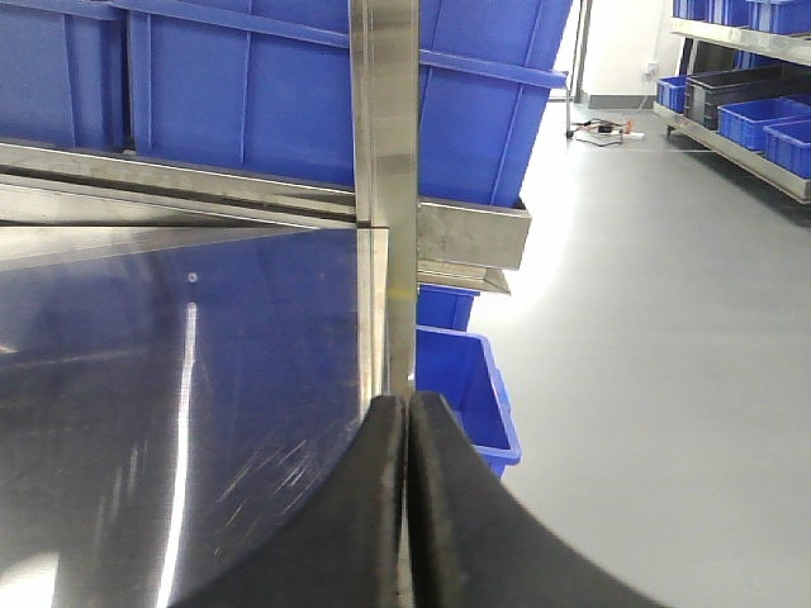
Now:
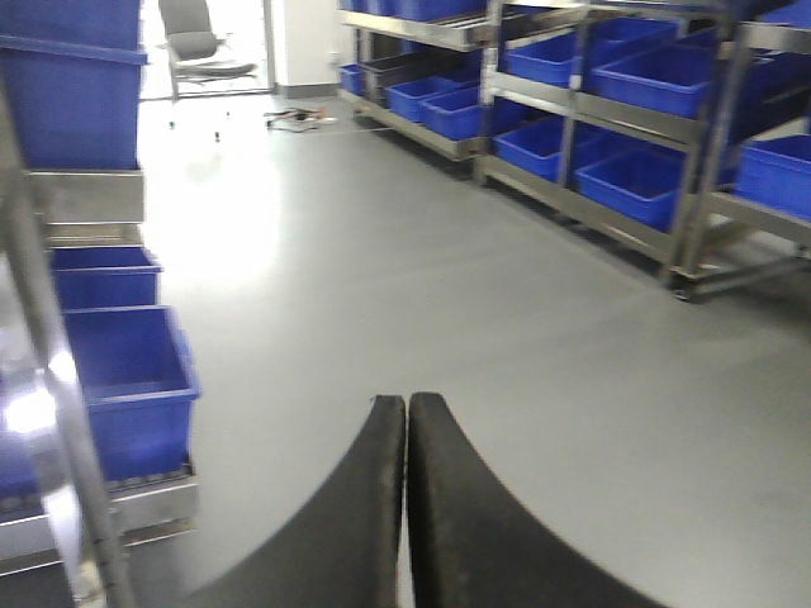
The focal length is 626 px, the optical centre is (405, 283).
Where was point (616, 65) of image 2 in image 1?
out of view
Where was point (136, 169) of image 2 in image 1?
[520, 208]
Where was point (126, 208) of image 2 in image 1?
[501, 252]
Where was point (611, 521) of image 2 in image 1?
out of view
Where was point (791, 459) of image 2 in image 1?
out of view
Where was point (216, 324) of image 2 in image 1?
[502, 349]
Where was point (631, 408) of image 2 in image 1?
out of view
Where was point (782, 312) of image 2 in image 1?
out of view
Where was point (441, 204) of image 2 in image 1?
[775, 252]
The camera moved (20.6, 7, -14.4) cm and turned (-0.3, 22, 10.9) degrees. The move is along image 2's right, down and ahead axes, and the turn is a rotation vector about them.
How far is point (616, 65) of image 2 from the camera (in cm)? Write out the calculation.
Same point in image 1: out of view, so can't triangulate
Depth ≈ 246.9 cm
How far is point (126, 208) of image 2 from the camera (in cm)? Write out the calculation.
Same point in image 1: (501, 252)
Lens distortion: small
Corrected for the turn = (501, 252) rotated by (0.3, -22, -10.9) degrees = (251, 254)
Shift in x = 251 − 126 = 125 px
Pixels from centre = 251 − 405 = -154 px
Depth = (focal length × move right − pixels from centre × move ahead) ÷ shift = (626 × 20.6 − (-154) × (-14.4)) ÷ 125 = (12895.6 − 2217.6) ÷ 125 = 10678 ÷ 125 = 85.4 cm
